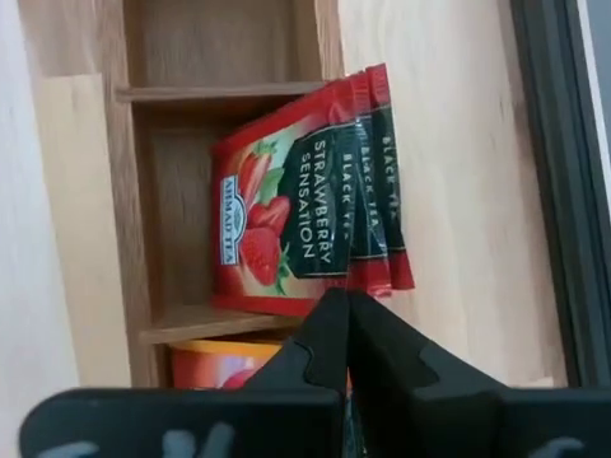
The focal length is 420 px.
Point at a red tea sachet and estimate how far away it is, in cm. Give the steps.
Location: (283, 171)
Edges: (286, 106), (286, 314)
Size in the image = 314 − 106 = 208 px
Actual size ≈ 6.8 cm
Distance from the camera = focal length × actual size ÷ size in the image = 420 × 6.8 ÷ 208 = 13.7 cm
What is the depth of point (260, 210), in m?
0.140
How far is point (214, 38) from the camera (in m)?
0.177
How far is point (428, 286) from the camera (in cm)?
19.9
